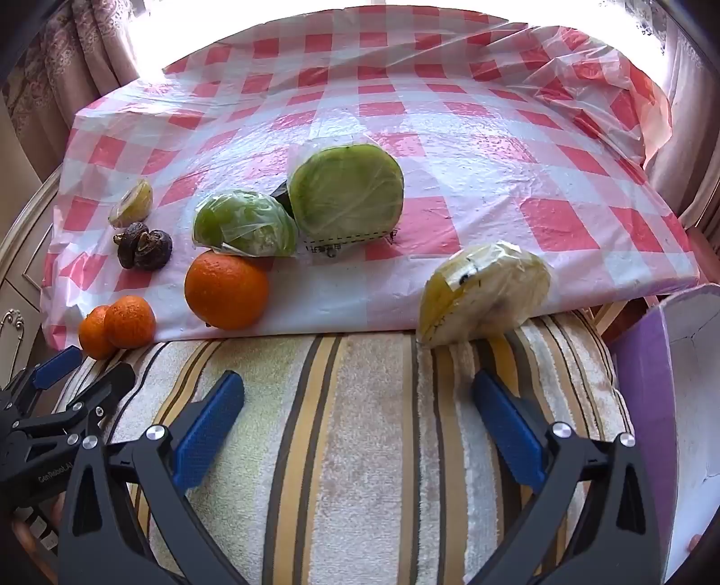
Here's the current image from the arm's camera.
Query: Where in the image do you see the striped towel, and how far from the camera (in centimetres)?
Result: (360, 427), 9.2 cm
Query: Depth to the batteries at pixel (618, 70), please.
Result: No batteries visible
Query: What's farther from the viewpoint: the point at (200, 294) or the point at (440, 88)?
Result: The point at (440, 88)
